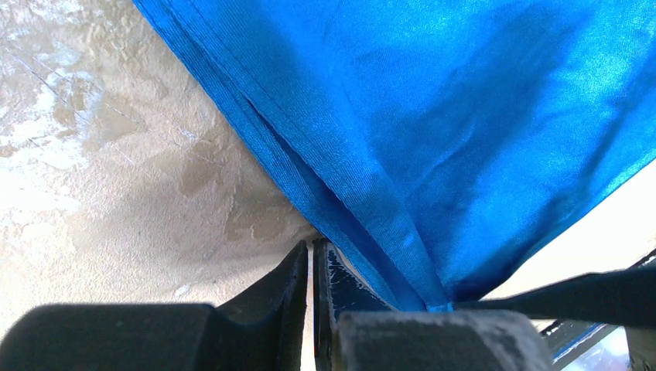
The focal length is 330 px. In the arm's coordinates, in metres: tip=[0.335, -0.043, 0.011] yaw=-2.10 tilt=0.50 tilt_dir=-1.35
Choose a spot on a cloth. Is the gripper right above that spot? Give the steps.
Cloth: pixel (442, 121)
Where the gripper would land: (315, 244)
Offset right in the image ≈ 0.058 m
Offset up in the image ≈ 0.050 m
Image right, in the arm's axes = (cos(yaw), sin(yaw)) = (cos(-2.10), sin(-2.10)) = (-0.505, -0.863)
Image up, in the arm's axes = (-sin(yaw), cos(yaw)) = (0.863, -0.505)
Move = offset right × image right + offset up × image up = 0.058 × (-0.505, -0.863) + 0.050 × (0.863, -0.505) = (0.014, -0.075) m
New position = tip + move = (0.335, -0.043) + (0.014, -0.075) = (0.349, -0.118) m
Distance to move = √(0.014² + (-0.075)²) = 0.076 m
Lined up (within 0.02 m)? 0.076 ≥ 0.02, so no
